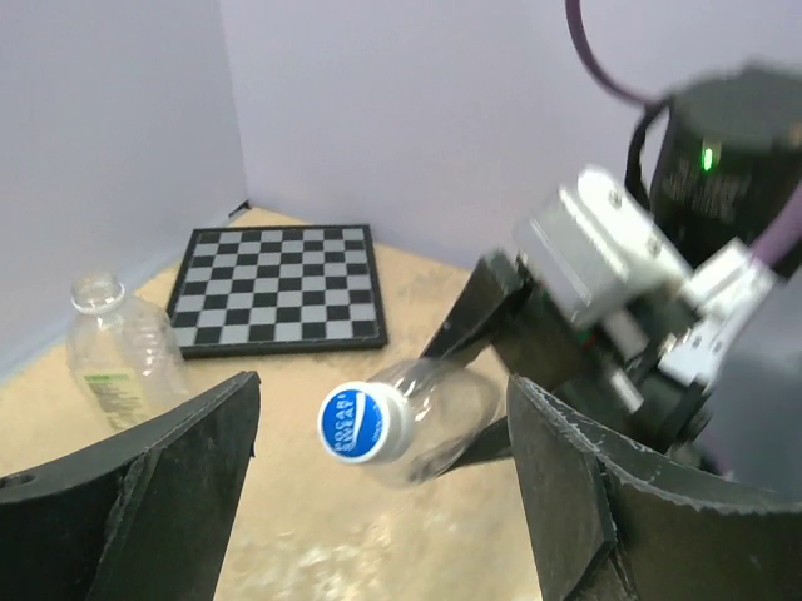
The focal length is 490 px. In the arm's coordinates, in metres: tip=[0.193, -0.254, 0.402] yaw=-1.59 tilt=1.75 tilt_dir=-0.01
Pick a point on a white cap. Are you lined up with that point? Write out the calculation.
White cap: pixel (366, 420)
Where the gripper would land if lowered straight down: (378, 457)
Error right in the picture ≈ -0.005 m
Error up in the picture ≈ 0.011 m
Picture right, in the arm's axes = (cos(yaw), sin(yaw)) = (cos(-1.59), sin(-1.59)) = (-0.019, -1.000)
Picture up, in the arm's axes = (-sin(yaw), cos(yaw)) = (1.000, -0.019)
Move = error right × picture right + error up × picture up = -0.005 × (-0.019, -1.000) + 0.011 × (1.000, -0.019) = (0.011, 0.005) m
Goal = tip + move = (0.193, -0.254) + (0.011, 0.005) = (0.204, -0.249) m
Length of the move = √(0.011² + 0.005²) = 0.012 m
Lined up (within 0.02 m)? 0.012 < 0.02, so yes
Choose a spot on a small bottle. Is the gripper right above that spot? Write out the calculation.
Small bottle: pixel (402, 425)
Where the gripper would land if lowered straight down: (378, 457)
Error right in the picture ≈ 0.009 m
Error up in the picture ≈ 0.017 m
Picture right, in the arm's axes = (cos(yaw), sin(yaw)) = (cos(-1.59), sin(-1.59)) = (-0.019, -1.000)
Picture up, in the arm's axes = (-sin(yaw), cos(yaw)) = (1.000, -0.019)
Move = error right × picture right + error up × picture up = 0.009 × (-0.019, -1.000) + 0.017 × (1.000, -0.019) = (0.017, -0.009) m
Goal = tip + move = (0.193, -0.254) + (0.017, -0.009) = (0.210, -0.263) m
Length of the move = √(0.017² + (-0.009)²) = 0.019 m
Lined up (within 0.02 m)? 0.019 < 0.02, so yes
